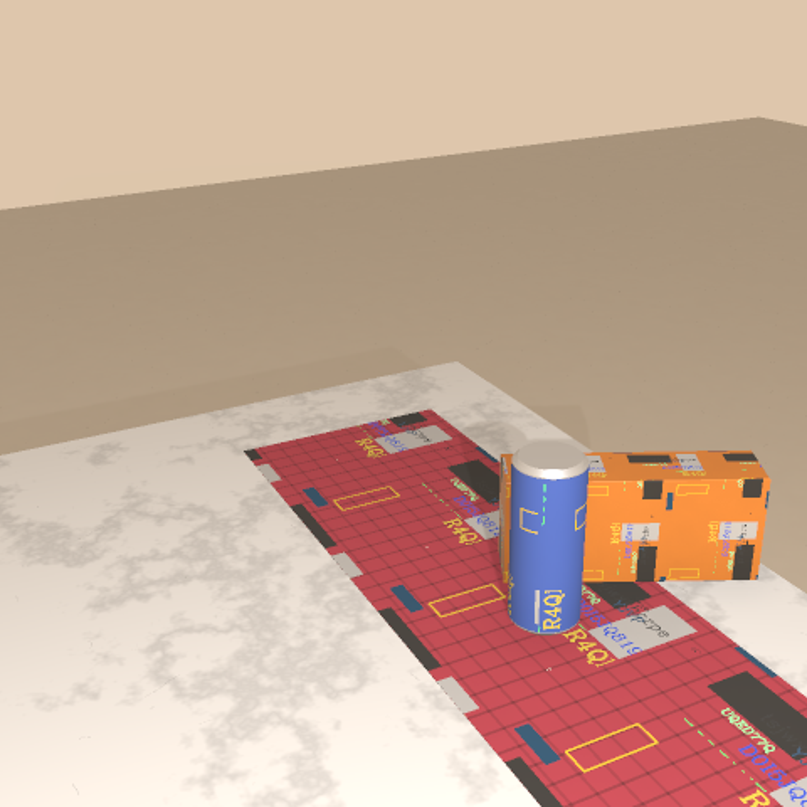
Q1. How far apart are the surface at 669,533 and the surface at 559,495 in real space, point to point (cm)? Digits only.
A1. 14.1

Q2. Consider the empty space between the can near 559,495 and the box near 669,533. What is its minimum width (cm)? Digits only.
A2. 1.8

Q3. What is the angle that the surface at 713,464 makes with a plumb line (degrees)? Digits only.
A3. 90

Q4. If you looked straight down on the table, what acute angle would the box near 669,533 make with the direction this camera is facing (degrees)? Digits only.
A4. 90

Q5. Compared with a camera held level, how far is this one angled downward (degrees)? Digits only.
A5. 24

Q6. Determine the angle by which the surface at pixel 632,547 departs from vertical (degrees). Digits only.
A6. 0

